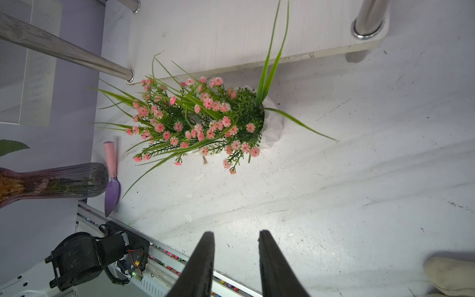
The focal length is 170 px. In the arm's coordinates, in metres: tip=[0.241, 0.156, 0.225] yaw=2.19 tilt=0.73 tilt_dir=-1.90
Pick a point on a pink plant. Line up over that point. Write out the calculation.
Pink plant: pixel (249, 127)
Going straight down, the gripper lands at: (293, 191)
Offset right in the picture ≈ -0.025 m
Offset up in the picture ≈ 0.080 m
Picture right, in the arm's axes = (cos(yaw), sin(yaw)) = (cos(2.19), sin(2.19)) = (-0.580, 0.814)
Picture up, in the arm's axes = (-sin(yaw), cos(yaw)) = (-0.814, -0.580)
Move = offset right · picture right + offset up · picture up = -0.025 · (-0.580, 0.814) + 0.080 · (-0.814, -0.580) = (-0.051, -0.067) m
Goal = tip + move = (0.241, 0.156) + (-0.051, -0.067) = (0.190, 0.089) m
Length of the move = √((-0.051)² + (-0.067)²) = 0.084 m
Lined up already (within 0.02 m)? 0.084 ≥ 0.02, so no
